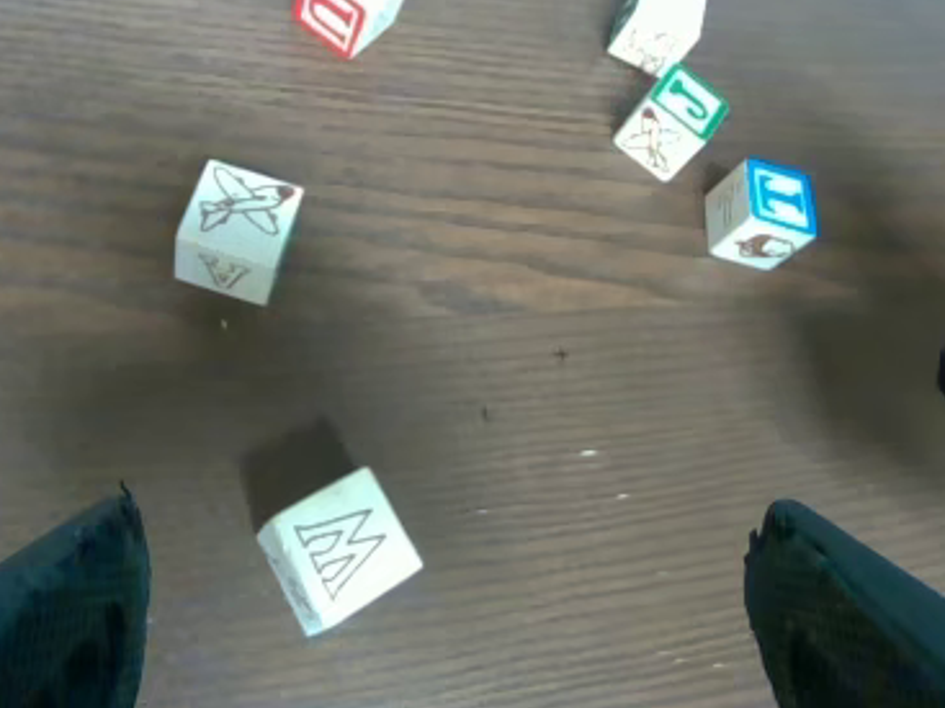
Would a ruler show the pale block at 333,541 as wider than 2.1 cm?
Yes
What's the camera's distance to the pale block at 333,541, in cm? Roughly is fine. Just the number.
21
